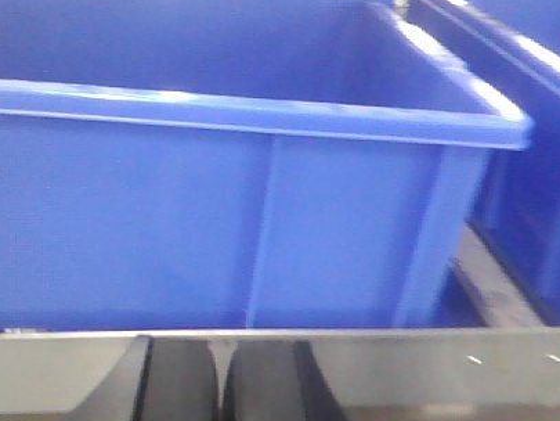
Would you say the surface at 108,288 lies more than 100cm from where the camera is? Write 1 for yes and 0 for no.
0

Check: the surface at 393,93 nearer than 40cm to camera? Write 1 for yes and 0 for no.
0

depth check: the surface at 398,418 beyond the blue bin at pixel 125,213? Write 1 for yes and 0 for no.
1

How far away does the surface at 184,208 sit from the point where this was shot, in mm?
394mm

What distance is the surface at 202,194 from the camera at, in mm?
391mm

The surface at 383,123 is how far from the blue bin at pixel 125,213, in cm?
15cm

